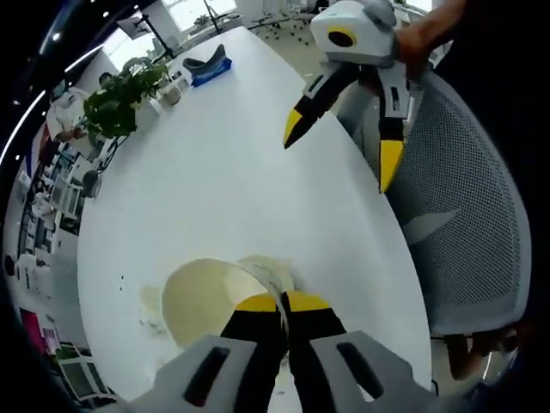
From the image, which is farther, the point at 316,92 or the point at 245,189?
the point at 245,189

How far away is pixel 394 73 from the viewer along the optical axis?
116 mm

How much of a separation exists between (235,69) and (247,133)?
0.406 metres

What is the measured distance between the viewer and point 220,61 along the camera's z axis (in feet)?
1.613

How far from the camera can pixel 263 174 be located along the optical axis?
12.06 inches

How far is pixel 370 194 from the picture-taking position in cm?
25.0

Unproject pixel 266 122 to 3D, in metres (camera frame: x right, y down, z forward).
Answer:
(-0.026, -0.177, 0.354)

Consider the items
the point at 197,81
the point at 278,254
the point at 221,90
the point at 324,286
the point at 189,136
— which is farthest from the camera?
the point at 197,81

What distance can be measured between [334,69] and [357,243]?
0.738 ft

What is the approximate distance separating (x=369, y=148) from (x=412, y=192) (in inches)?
4.16

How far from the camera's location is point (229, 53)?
2.095ft

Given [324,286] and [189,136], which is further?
[189,136]

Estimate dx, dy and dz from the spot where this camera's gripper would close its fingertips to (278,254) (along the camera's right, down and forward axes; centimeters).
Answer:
(0.1, 1.6, 12.8)

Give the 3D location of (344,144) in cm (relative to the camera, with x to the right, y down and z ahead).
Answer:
(11.3, -10.8, 29.1)

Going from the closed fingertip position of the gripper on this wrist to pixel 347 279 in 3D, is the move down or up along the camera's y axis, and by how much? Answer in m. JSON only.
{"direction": "down", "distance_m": 0.045}

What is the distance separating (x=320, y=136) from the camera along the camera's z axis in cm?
30.9

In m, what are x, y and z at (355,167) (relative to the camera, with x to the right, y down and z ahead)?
(0.123, -0.064, 0.271)

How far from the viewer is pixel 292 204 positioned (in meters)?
0.274

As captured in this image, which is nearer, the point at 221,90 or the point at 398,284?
the point at 398,284

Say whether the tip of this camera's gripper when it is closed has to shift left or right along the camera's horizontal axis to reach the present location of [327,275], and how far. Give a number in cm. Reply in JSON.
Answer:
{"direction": "right", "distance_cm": 6.7}

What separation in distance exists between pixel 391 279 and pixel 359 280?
47mm

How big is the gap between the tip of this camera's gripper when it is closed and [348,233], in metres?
0.152

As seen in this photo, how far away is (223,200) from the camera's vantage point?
1.009 ft

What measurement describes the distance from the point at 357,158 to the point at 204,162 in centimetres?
29.7

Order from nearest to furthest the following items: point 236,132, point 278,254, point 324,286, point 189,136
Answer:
point 324,286 < point 278,254 < point 236,132 < point 189,136

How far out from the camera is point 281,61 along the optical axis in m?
0.468

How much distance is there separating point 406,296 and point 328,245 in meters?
0.142
